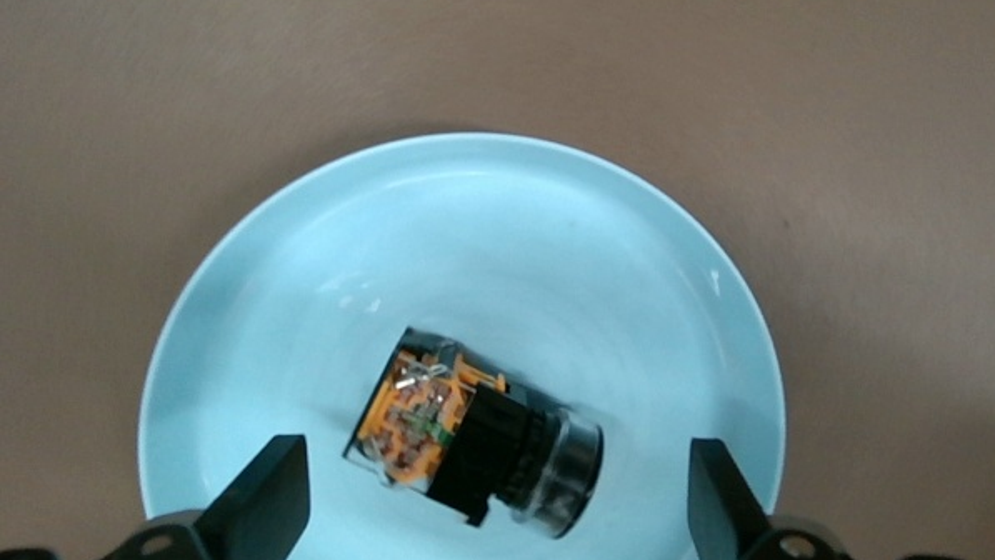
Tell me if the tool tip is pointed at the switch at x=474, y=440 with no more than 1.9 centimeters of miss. Yes.
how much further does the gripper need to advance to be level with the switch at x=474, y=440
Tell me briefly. Estimated 1.1 centimeters.
